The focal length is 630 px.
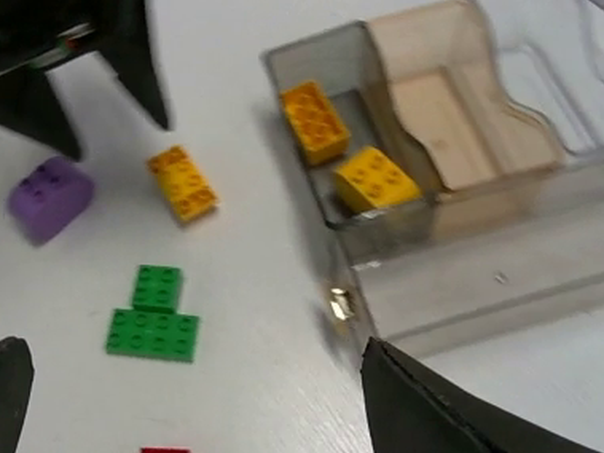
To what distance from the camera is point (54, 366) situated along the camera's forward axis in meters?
0.422

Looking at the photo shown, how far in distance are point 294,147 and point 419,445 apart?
387 millimetres

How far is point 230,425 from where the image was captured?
0.401m

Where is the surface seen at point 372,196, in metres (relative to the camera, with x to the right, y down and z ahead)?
(0.047, -0.019, 0.439)

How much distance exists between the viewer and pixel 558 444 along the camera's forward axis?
3.54 inches

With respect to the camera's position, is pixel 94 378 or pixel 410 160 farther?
pixel 410 160

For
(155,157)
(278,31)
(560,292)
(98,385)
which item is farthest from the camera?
(278,31)

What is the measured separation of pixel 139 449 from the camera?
0.392 metres

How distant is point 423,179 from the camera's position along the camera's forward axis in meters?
0.439

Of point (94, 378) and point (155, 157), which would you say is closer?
point (94, 378)

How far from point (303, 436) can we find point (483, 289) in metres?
0.163

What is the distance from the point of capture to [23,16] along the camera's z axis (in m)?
0.345

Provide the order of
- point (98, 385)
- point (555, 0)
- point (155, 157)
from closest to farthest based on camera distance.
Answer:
point (98, 385) < point (155, 157) < point (555, 0)

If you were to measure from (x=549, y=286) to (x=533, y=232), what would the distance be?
0.043m

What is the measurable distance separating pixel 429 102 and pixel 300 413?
10.86 inches

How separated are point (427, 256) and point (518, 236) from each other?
67mm

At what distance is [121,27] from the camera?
0.336 m

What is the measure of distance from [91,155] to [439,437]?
47.0 cm

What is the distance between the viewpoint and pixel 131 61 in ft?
1.149

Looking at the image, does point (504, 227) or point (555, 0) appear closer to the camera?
point (504, 227)

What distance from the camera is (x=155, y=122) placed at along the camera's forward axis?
392mm

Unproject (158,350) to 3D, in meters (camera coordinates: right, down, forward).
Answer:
(-0.099, 0.085, 0.418)

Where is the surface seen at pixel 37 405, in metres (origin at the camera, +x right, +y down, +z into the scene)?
(-0.184, 0.124, 0.407)
